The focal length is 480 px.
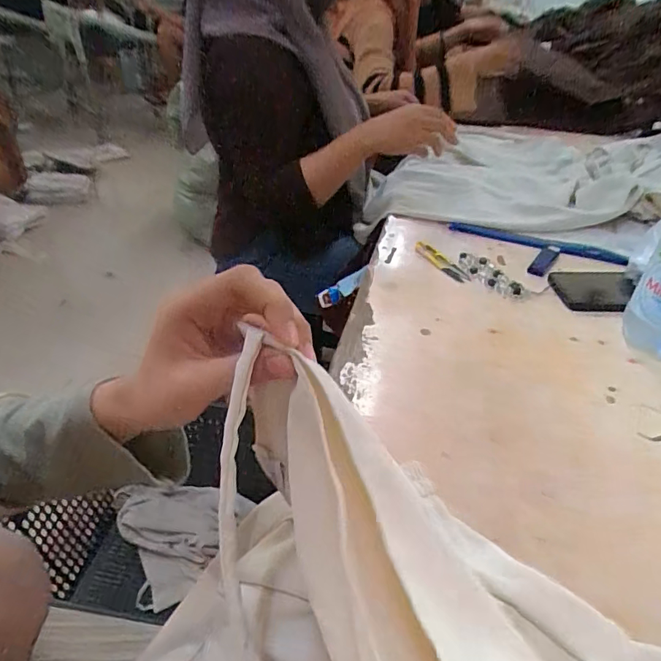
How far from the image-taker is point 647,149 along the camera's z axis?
0.81 m

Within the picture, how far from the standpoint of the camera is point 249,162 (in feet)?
2.91

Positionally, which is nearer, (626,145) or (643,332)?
(643,332)

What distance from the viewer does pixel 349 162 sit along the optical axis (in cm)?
71.6

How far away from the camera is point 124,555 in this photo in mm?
1027

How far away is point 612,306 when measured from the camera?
567 mm

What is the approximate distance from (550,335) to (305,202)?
0.54 metres

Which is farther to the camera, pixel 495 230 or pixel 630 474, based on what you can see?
pixel 495 230

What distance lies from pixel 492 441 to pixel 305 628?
221mm

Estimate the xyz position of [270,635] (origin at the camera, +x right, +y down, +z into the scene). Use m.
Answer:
(-0.035, 0.175, 0.274)

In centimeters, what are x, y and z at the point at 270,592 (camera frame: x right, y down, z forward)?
(-3.6, 15.7, 28.6)

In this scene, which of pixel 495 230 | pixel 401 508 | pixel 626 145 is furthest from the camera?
pixel 626 145

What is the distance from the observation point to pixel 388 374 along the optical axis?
47.7cm

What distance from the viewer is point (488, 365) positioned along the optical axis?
19.28 inches

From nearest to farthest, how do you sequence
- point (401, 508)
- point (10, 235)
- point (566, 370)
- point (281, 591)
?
point (401, 508) → point (281, 591) → point (566, 370) → point (10, 235)

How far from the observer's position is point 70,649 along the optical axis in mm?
377

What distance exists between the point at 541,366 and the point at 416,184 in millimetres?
479

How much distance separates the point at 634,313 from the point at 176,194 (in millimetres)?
2078

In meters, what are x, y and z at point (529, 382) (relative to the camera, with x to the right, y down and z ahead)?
(0.195, 0.051, 0.467)

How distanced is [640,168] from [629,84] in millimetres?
499

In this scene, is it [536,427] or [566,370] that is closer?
[536,427]

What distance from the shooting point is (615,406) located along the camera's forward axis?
1.467 feet

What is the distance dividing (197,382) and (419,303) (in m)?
0.38
